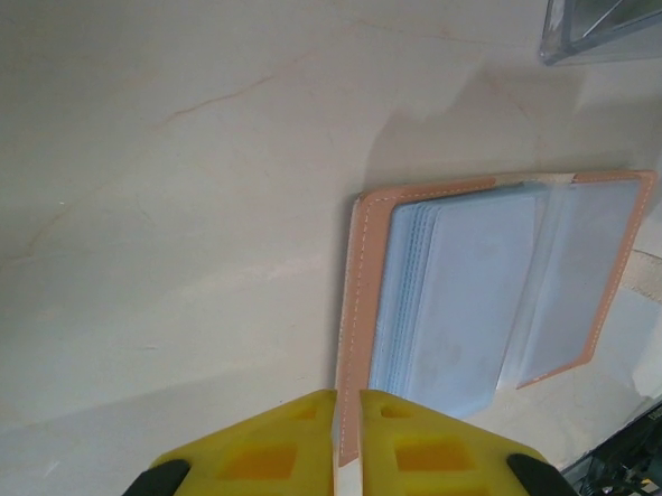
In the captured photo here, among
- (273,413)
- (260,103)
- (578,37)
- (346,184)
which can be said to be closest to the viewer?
(273,413)

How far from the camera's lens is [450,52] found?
124mm

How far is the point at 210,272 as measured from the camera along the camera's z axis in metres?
0.112

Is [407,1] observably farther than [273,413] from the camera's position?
Yes

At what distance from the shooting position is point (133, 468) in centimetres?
12.3

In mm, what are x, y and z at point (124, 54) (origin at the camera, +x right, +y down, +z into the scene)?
(-40, -37, 85)

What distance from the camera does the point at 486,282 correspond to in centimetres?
15.1

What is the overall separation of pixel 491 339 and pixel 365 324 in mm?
59

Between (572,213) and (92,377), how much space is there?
173 mm

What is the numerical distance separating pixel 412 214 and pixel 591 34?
97 millimetres

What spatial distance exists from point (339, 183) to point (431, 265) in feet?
0.129

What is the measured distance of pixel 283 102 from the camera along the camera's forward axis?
10.5 cm

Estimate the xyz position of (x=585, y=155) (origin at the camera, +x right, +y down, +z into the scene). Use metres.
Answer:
(0.105, -0.038, 0.178)

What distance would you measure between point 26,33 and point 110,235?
0.040m

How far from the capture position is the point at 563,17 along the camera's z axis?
0.465 ft

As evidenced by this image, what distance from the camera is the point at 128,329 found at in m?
0.107

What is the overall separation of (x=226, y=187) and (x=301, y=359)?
0.205ft

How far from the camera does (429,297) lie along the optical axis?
141mm

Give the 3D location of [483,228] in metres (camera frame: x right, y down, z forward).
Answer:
(0.049, -0.006, 0.139)

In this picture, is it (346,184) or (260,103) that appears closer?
(260,103)

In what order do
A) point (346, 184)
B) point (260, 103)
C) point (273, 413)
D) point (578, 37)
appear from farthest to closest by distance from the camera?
point (578, 37) > point (346, 184) > point (260, 103) > point (273, 413)

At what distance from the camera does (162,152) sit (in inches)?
3.76
